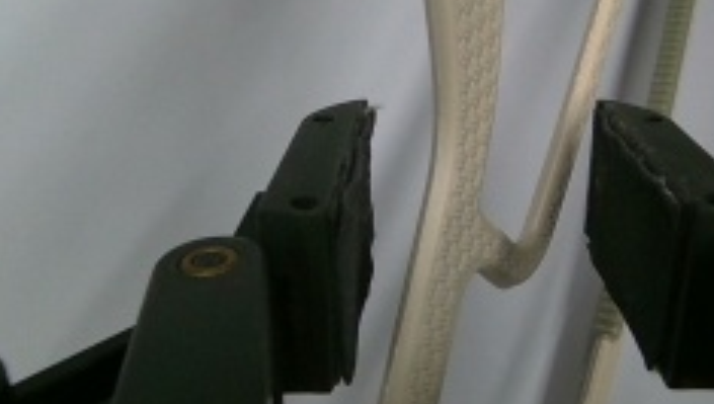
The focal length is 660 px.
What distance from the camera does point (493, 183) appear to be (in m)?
0.158

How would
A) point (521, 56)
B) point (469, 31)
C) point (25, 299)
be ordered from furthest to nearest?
point (521, 56)
point (25, 299)
point (469, 31)

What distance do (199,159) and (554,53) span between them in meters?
0.092

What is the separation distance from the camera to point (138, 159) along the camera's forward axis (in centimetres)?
15.1

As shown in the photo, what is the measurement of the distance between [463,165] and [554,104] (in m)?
0.084

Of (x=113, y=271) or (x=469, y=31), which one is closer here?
(x=469, y=31)

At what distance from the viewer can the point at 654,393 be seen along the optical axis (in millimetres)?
154

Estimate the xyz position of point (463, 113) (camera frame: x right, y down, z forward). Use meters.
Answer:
(0.014, -0.012, 0.087)

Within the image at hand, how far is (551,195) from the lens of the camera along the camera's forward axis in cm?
13.5

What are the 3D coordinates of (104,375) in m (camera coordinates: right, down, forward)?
(-0.026, 0.018, 0.075)

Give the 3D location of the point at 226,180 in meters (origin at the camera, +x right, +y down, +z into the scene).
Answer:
(-0.029, -0.005, 0.152)

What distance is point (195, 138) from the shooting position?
15.3 centimetres

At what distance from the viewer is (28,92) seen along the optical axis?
15.1 cm

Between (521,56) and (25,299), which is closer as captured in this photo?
(25,299)

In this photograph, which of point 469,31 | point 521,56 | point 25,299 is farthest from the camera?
point 521,56

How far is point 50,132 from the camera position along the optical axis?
0.150 m

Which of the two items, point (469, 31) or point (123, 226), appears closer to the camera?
point (469, 31)

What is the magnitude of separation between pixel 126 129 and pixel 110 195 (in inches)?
0.59

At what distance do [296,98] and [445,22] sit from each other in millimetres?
80

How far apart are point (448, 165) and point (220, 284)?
34 mm

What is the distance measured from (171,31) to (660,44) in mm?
126

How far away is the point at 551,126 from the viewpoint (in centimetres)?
16.3

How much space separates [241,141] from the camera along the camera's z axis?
6.05 inches
